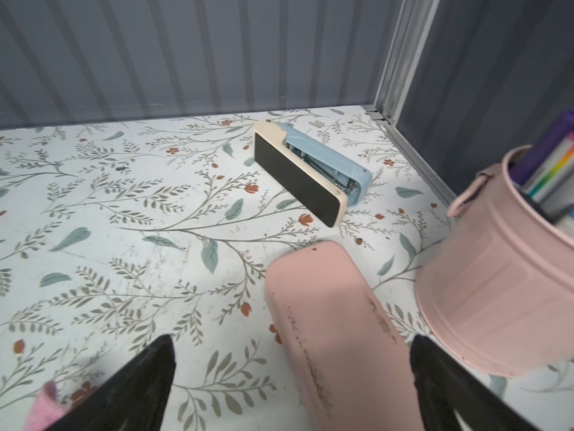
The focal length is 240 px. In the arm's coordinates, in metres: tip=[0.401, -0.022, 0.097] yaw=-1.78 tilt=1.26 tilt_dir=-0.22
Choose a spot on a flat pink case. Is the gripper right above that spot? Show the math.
Flat pink case: at (335, 316)
Going straight down, the gripper lands at: (290, 398)
Error right in the image ≈ 0.028 m
Error up in the image ≈ 0.037 m
Image right, in the arm's axes = (cos(yaw), sin(yaw)) = (cos(-1.78), sin(-1.78)) = (-0.208, -0.978)
Image up, in the arm's axes = (-sin(yaw), cos(yaw)) = (0.978, -0.208)
Move = error right × image right + error up × image up = 0.028 × (-0.208, -0.978) + 0.037 × (0.978, -0.208) = (0.030, -0.035) m
New position = tip + move = (0.401, -0.022) + (0.030, -0.035) = (0.431, -0.057) m
Length of the move = √(0.030² + (-0.035)²) = 0.046 m
Lined up (within 0.02 m)? 0.046 ≥ 0.02, so no
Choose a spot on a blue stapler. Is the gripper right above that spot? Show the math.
Blue stapler: at (308, 172)
Going straight down, the gripper lands at: (290, 398)
Error right in the image ≈ 0.012 m
Error up in the image ≈ 0.168 m
Image right, in the arm's axes = (cos(yaw), sin(yaw)) = (cos(-1.78), sin(-1.78)) = (-0.208, -0.978)
Image up, in the arm's axes = (-sin(yaw), cos(yaw)) = (0.978, -0.208)
Move = error right × image right + error up × image up = 0.012 × (-0.208, -0.978) + 0.168 × (0.978, -0.208) = (0.162, -0.047) m
New position = tip + move = (0.401, -0.022) + (0.162, -0.047) = (0.563, -0.069) m
Length of the move = √(0.162² + (-0.047)²) = 0.169 m
Lined up (within 0.02 m)? 0.169 ≥ 0.02, so no
